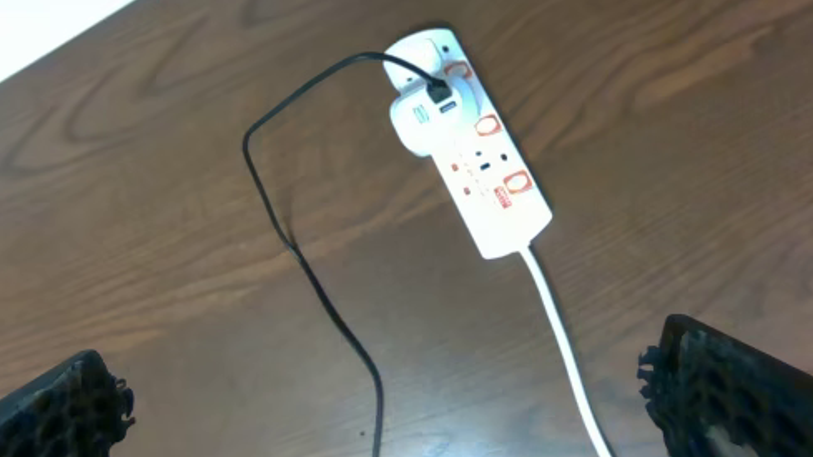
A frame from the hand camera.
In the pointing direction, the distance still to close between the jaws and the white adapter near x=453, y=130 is 33.7 centimeters.
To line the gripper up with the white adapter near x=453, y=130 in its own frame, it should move 6.8 centimeters to the right and 7.2 centimeters down.
